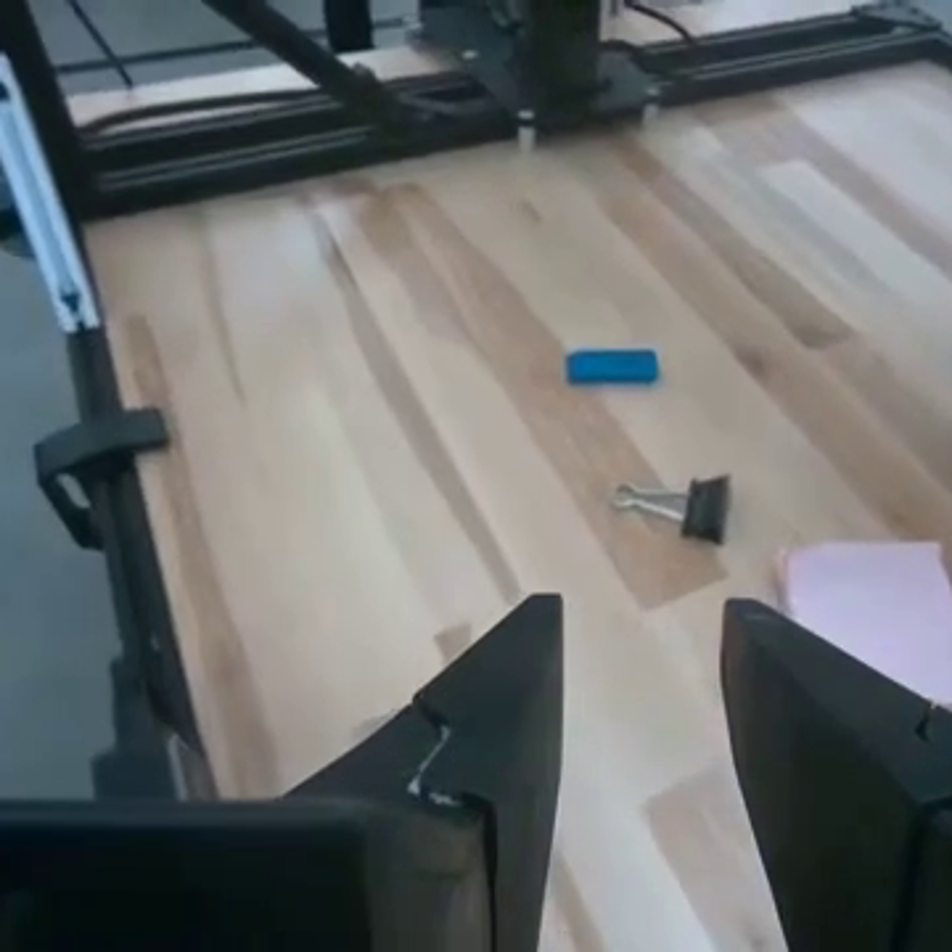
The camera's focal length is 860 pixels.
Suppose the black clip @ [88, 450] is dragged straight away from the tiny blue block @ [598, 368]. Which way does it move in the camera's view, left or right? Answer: Left
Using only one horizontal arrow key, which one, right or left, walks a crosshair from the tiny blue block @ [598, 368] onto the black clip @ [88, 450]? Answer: Left
